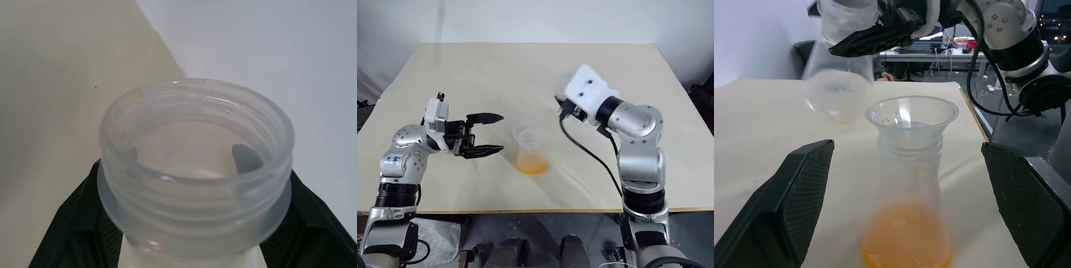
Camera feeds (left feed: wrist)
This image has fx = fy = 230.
What's the depth of the spot at pixel column 281, row 263 in this frame? I need it in millimeters.
Answer:
67 mm.
What's the depth of the spot at pixel column 43, row 241 in this frame? I need it in millimeters.
Answer:
57 mm.
What's the depth of the spot at pixel column 93, row 189 in this frame? I need it in millimeters.
Answer:
65 mm.
What's the depth of the spot at pixel column 347, row 242 in this frame? I need it in millimeters.
Answer:
60 mm.
What's the depth of the spot at pixel column 115, row 253 in this frame? I need it in millimeters.
Answer:
68 mm.
What's the depth of the spot at pixel column 268, row 260 in this frame? I need it in millimeters.
Answer:
73 mm.
